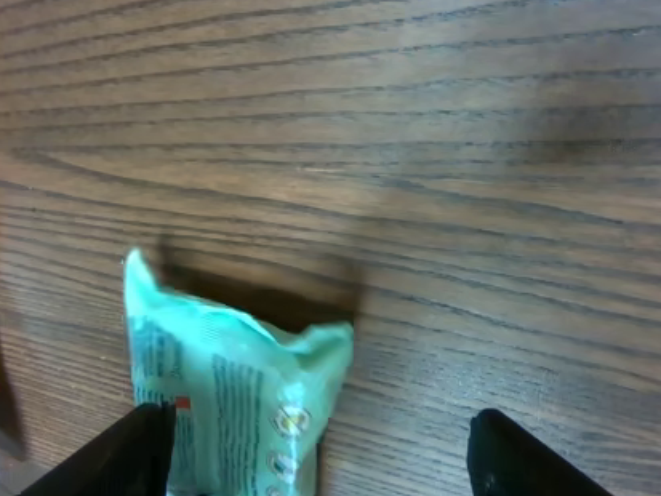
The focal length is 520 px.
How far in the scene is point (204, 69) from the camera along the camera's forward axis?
0.159m

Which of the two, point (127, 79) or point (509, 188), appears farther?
point (127, 79)

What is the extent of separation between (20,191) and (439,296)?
167 millimetres

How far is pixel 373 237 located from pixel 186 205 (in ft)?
0.218

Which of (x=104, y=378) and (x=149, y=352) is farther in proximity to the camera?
(x=104, y=378)

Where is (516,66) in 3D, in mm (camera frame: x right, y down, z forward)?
(47, -46, 131)

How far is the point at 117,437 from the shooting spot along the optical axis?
0.077 metres

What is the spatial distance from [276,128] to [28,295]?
0.142 m

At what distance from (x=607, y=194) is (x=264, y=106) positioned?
98mm

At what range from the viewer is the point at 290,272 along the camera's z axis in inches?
6.79

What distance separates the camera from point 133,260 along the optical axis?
17.8 cm

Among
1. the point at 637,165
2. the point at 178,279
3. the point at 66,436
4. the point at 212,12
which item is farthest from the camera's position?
the point at 66,436

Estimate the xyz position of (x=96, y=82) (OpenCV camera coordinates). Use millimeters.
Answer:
(-80, -56, 174)

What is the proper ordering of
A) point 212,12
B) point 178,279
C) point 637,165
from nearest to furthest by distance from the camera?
point 637,165
point 212,12
point 178,279

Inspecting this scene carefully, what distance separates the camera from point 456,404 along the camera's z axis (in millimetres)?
167

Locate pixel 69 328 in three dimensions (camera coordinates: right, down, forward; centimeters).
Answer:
(-11.1, 3.4, 21.8)

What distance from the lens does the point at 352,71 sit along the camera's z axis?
14.5 cm

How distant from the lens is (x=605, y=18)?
12.1 cm

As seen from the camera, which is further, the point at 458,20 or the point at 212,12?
the point at 212,12

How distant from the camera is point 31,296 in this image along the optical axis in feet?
0.723

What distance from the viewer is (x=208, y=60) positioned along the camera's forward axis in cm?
15.8

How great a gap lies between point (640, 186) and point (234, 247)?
121 millimetres

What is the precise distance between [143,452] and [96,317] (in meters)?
0.144
